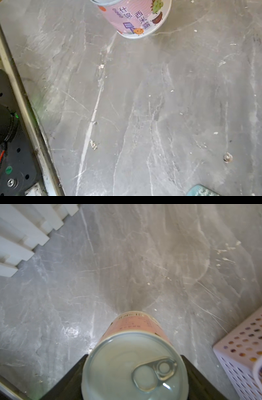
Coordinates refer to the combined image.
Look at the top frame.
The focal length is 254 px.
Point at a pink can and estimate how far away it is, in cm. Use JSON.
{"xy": [131, 13], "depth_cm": 25.6}
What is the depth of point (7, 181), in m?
0.34
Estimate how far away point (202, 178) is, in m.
0.28
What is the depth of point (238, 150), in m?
0.28
